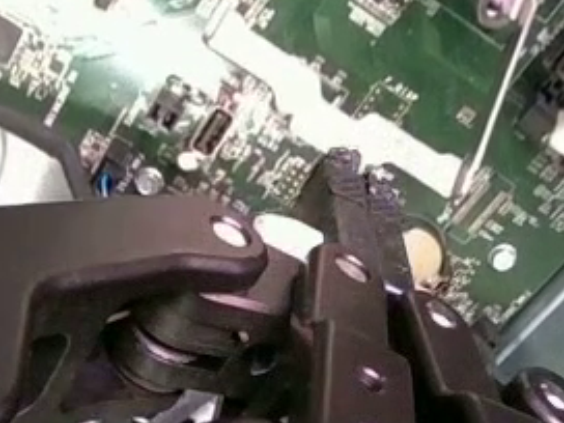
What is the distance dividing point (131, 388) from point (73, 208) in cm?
2.5

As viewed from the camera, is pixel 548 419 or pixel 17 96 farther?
pixel 17 96

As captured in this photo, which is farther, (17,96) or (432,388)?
(17,96)

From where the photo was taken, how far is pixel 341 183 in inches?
6.20

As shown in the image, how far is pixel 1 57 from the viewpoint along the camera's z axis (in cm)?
21.3

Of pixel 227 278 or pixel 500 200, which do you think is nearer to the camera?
pixel 227 278

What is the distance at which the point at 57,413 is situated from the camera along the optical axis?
98 mm

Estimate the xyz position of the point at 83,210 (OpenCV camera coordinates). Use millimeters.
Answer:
(-25, 0, 103)

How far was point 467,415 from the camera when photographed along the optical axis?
0.098 metres

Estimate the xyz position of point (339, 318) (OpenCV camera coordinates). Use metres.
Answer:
(0.007, 0.014, 0.106)

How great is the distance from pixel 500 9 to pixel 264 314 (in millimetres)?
125

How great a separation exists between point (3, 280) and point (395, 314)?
2.49 inches

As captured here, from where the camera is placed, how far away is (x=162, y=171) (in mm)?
226

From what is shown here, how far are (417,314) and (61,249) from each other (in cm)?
5.6

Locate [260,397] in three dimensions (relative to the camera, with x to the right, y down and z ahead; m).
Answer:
(-0.003, 0.025, 0.110)

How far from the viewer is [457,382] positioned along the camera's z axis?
109mm

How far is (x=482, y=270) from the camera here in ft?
0.773

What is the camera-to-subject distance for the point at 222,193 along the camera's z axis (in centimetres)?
22.9

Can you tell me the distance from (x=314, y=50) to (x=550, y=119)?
60 millimetres

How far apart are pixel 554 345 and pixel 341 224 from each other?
109 millimetres

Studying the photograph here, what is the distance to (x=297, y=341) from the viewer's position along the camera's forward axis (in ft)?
0.338
